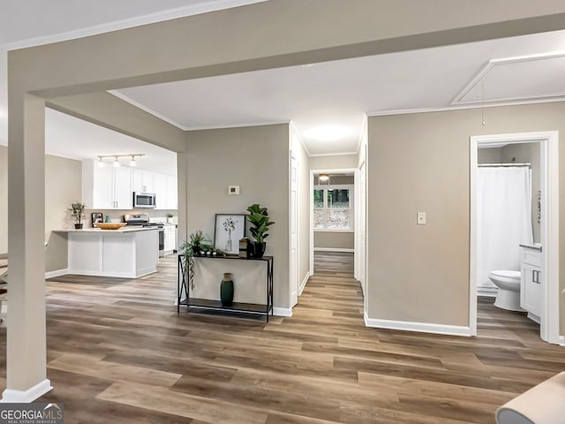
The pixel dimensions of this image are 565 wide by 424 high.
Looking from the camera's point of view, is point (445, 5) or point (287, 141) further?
point (287, 141)

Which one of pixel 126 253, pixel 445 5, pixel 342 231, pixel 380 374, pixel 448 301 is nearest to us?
pixel 445 5

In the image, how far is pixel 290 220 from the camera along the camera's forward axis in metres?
3.52

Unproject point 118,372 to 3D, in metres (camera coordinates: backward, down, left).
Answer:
(-2.26, 1.36, 1.39)

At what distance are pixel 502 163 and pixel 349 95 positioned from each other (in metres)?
3.16

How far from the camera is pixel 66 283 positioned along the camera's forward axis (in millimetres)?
5020

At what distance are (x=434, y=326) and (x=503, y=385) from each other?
0.92 meters

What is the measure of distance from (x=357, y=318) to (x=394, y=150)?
7.02 feet

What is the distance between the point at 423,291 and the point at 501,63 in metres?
2.29

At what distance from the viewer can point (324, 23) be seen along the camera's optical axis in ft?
4.41

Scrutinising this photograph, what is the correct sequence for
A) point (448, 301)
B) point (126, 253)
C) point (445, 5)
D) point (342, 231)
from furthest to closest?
point (342, 231), point (126, 253), point (448, 301), point (445, 5)

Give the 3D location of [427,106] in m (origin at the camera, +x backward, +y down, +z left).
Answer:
(-2.96, -1.17, -1.61)

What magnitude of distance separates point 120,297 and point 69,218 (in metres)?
2.93

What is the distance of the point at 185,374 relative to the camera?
2.24 meters

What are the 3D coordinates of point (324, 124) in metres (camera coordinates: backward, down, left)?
(-3.69, -1.20, -0.58)

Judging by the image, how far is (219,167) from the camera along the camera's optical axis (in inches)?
148

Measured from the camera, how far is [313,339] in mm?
2861

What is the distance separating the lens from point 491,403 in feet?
6.24

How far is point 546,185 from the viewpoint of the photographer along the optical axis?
109 inches

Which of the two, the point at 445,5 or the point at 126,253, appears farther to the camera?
the point at 126,253

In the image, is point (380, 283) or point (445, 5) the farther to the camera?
point (380, 283)

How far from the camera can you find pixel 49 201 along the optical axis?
17.8 ft

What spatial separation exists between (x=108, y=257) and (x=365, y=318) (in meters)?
5.20
